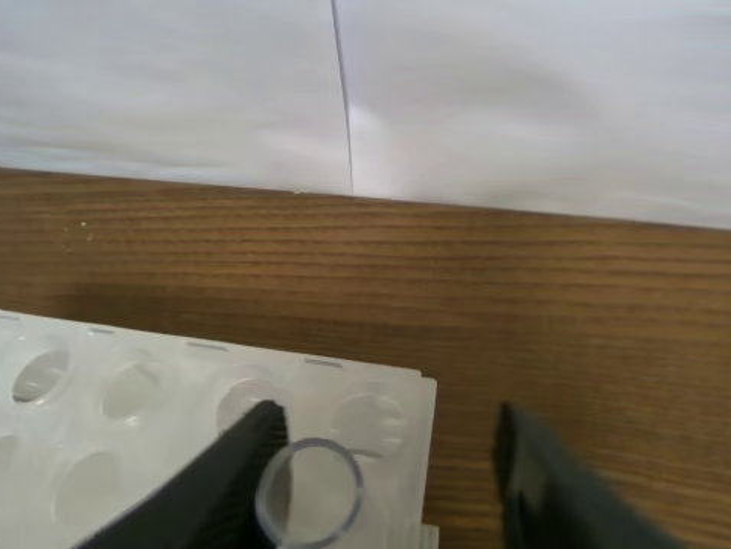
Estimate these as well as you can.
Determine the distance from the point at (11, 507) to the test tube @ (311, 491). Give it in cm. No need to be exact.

They're about 7 cm apart.

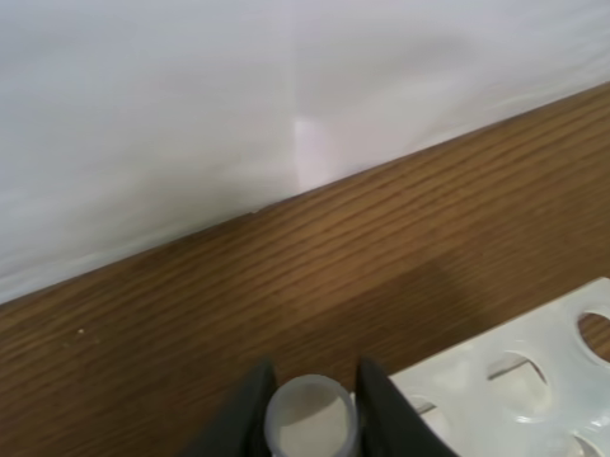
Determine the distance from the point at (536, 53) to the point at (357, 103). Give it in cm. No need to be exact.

They're about 13 cm apart.

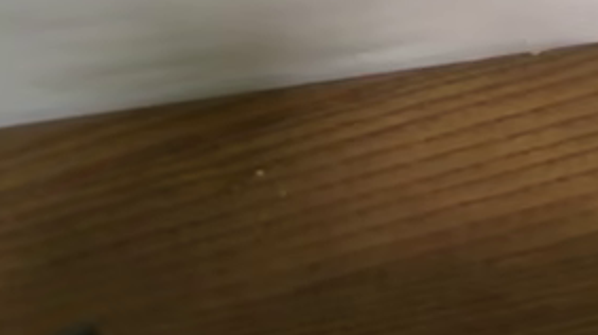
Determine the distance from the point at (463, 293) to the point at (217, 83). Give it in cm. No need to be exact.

They're about 12 cm apart.

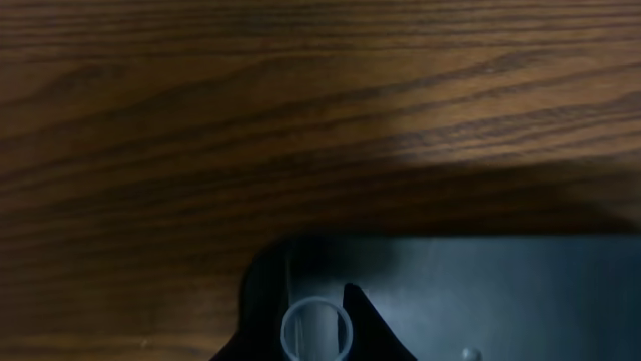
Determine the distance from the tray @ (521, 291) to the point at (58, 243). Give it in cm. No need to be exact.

They're about 21 cm apart.

